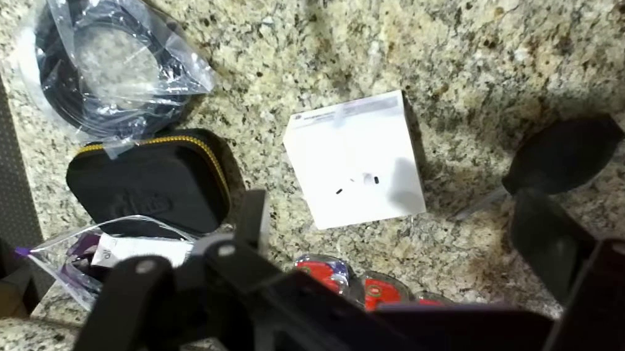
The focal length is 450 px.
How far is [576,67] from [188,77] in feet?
1.02

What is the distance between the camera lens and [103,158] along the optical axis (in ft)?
1.35

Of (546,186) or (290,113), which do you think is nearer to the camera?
(546,186)

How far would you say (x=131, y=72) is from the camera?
39.0cm

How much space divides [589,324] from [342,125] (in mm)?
286

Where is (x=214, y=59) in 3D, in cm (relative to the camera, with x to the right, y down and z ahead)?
(-8.4, -9.9, 38.5)

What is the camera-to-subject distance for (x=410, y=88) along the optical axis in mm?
381

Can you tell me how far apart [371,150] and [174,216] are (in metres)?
0.19

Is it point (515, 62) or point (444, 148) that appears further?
point (444, 148)

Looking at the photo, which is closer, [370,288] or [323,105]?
[323,105]

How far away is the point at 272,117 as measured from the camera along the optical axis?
41.1 centimetres

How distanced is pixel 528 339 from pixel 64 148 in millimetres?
473

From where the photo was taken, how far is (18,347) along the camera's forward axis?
0.47m

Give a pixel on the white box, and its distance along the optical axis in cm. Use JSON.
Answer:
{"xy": [355, 164], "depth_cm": 37.4}

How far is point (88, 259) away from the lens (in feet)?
1.55

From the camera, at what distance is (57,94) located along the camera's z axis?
40.0 cm

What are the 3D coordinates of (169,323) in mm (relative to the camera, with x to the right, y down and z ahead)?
(-35, 36, 111)

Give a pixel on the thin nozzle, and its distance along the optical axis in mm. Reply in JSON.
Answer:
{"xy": [482, 202], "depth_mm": 434}

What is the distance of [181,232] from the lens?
421 mm

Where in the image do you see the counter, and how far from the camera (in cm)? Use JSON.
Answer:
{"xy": [256, 8], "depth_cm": 35.6}
